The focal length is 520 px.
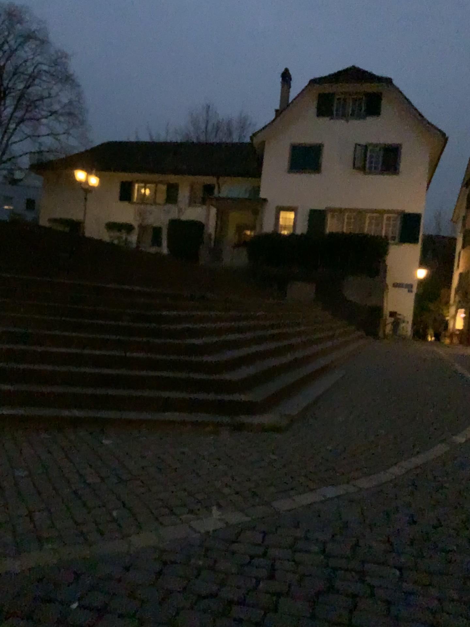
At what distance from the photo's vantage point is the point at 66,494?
10.6 ft

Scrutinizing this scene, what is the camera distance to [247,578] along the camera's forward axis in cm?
250

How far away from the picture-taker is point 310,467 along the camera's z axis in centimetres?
413

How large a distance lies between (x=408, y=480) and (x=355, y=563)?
5.19 feet

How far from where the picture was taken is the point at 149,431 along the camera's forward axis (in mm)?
4625

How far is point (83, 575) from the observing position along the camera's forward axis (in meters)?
2.42

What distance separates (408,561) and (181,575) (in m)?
1.21

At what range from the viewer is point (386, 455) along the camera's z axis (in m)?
4.61

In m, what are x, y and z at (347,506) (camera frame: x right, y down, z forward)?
(0.75, 1.31, 3.43)

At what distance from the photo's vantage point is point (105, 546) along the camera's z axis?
8.86ft

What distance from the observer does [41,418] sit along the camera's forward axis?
15.0ft

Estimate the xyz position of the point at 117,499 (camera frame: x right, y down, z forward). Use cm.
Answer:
(-73, 120, 325)

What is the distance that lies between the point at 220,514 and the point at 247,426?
183 centimetres

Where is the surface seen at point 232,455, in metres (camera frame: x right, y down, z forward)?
(-0.01, 1.20, 4.22)

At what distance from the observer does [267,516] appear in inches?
126
